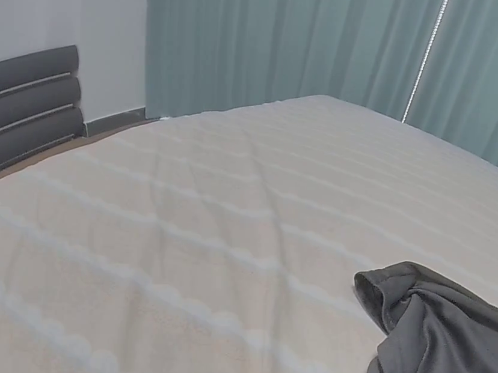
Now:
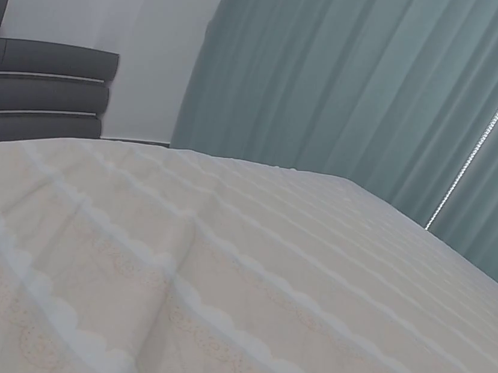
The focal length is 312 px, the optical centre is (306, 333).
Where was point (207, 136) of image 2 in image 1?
[180, 90]
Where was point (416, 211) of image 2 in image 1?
[390, 107]
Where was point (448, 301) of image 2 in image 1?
[418, 173]
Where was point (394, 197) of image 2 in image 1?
[368, 100]
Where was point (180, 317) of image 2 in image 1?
[276, 198]
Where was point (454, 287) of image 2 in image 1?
[424, 163]
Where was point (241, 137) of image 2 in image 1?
[213, 82]
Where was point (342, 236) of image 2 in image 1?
[334, 146]
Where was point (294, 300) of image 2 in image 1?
[320, 185]
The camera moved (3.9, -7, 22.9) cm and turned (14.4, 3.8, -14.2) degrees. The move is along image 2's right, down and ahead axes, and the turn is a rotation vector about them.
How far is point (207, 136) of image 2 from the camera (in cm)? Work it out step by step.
In image 1: (180, 90)
Lens distortion: too large to triangulate
Estimated depth ≈ 159.6 cm
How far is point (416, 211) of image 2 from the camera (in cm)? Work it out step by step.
In image 1: (390, 107)
Lens distortion: too large to triangulate
Estimated depth ≈ 125.6 cm
